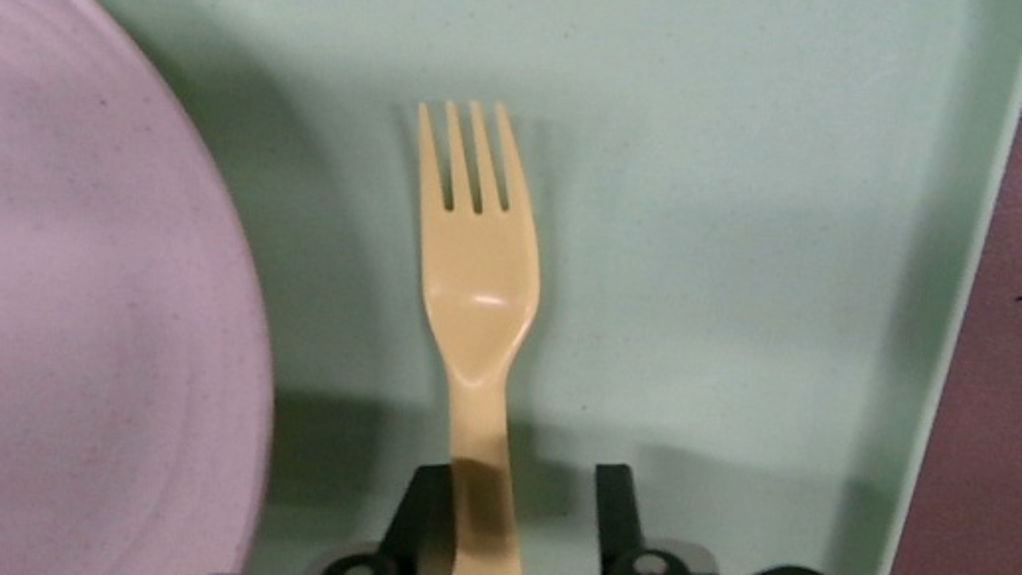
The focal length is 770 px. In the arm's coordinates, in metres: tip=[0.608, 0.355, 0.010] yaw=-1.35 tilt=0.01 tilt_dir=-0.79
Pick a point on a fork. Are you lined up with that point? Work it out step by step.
Fork: at (475, 285)
Where the gripper would land: (523, 506)
Offset right in the image ≈ -0.009 m
Offset up in the image ≈ 0.048 m
Image right, in the arm's axes = (cos(yaw), sin(yaw)) = (cos(-1.35), sin(-1.35)) = (0.219, -0.976)
Image up, in the arm's axes = (-sin(yaw), cos(yaw)) = (0.976, 0.219)
Move = offset right * image right + offset up * image up = -0.009 * (0.219, -0.976) + 0.048 * (0.976, 0.219) = (0.045, 0.019) m
Target = tip + move = (0.608, 0.355) + (0.045, 0.019) = (0.653, 0.374) m
Length of the move = sqrt(0.045^2 + 0.019^2) = 0.049 m
Lined up (within 0.02 m)? 0.049 >= 0.02, so no
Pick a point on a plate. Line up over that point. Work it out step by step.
Plate: at (74, 305)
Where the gripper would land: (523, 506)
Offset right in the image ≈ -0.096 m
Offset up in the image ≈ 0.044 m
Image right, in the arm's axes = (cos(yaw), sin(yaw)) = (cos(-1.35), sin(-1.35)) = (0.219, -0.976)
Image up, in the arm's axes = (-sin(yaw), cos(yaw)) = (0.976, 0.219)
Move = offset right * image right + offset up * image up = -0.096 * (0.219, -0.976) + 0.044 * (0.976, 0.219) = (0.022, 0.103) m
Target = tip + move = (0.608, 0.355) + (0.022, 0.103) = (0.630, 0.458) m
Length of the move = sqrt(0.022^2 + 0.103^2) = 0.105 m
Lined up before moving (within 0.02 m)? 0.105 >= 0.02, so no
